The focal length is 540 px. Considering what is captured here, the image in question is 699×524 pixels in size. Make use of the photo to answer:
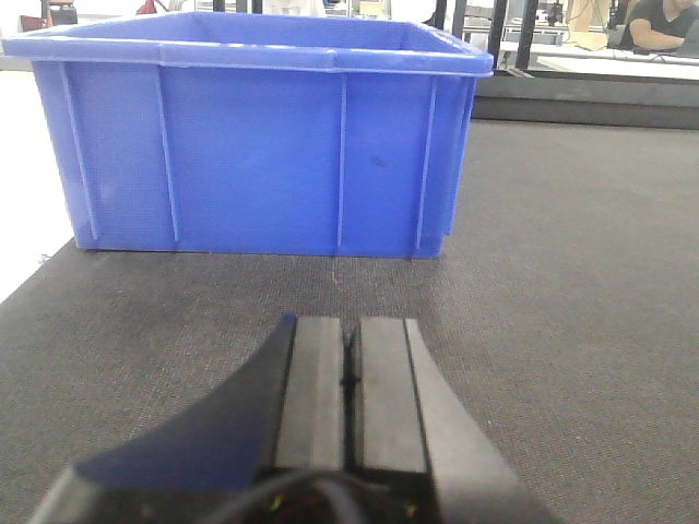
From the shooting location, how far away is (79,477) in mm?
61

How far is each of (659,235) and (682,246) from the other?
26 millimetres

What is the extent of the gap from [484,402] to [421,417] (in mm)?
240

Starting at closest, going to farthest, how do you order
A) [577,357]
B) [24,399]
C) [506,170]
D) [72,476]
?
[72,476]
[24,399]
[577,357]
[506,170]

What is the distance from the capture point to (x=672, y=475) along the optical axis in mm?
267

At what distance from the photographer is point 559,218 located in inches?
22.76

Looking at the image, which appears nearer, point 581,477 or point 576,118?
point 581,477

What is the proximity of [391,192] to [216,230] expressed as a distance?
149 millimetres

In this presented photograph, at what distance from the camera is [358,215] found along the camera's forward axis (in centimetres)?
44.8

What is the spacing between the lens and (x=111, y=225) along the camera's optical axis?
0.45 metres

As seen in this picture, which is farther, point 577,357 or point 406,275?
point 406,275

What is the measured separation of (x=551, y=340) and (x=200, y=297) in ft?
0.82

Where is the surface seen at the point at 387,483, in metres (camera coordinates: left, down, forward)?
(-0.007, 0.034, 0.076)

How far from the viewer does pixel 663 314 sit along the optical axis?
406 mm

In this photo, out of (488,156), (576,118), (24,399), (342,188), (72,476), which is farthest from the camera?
(576,118)

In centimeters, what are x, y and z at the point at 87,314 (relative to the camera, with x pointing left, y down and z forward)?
(17.1, 5.3, 37.5)

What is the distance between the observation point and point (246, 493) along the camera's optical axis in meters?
0.06

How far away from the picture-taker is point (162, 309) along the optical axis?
383 millimetres

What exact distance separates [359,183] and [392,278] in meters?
0.08

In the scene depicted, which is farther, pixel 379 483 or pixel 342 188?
pixel 342 188

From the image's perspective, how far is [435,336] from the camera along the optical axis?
1.198ft

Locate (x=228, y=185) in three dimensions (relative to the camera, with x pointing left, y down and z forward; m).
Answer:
(0.087, -0.043, 0.435)

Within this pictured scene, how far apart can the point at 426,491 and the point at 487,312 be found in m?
0.34
